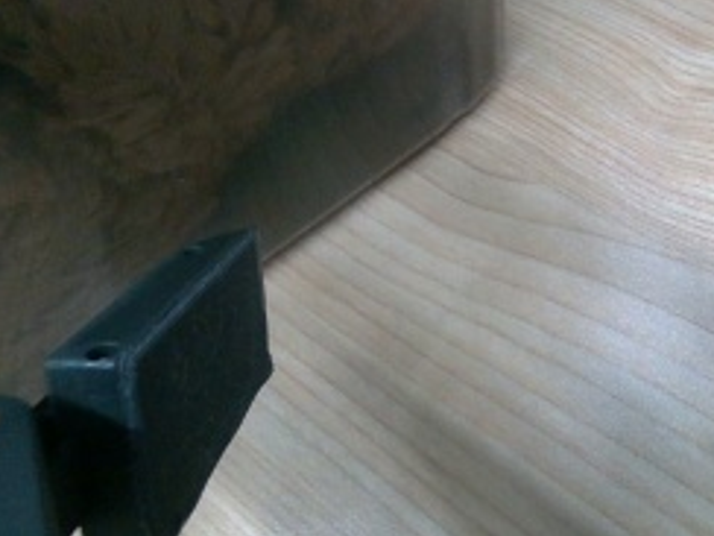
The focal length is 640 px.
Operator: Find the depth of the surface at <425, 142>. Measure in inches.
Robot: 6.6 in.
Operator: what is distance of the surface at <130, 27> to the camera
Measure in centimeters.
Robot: 10.6 cm.
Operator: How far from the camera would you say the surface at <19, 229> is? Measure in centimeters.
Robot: 11.5 cm.
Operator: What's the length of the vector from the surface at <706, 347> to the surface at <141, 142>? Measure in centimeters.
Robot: 11.6 cm.
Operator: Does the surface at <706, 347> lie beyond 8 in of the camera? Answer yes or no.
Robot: No.
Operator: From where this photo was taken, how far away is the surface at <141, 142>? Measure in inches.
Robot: 4.7 in.
